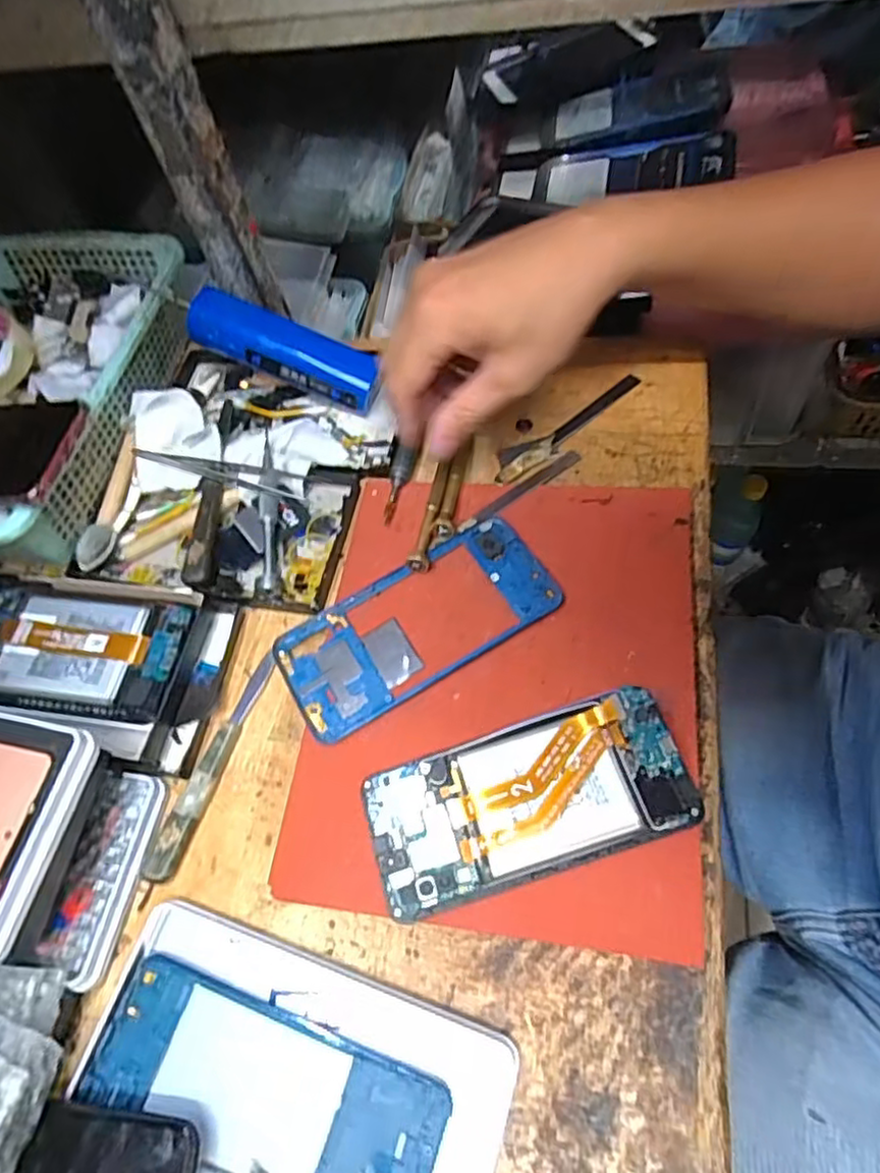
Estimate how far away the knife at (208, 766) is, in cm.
37.9
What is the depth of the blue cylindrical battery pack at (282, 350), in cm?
47.9
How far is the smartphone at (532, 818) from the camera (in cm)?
33.2
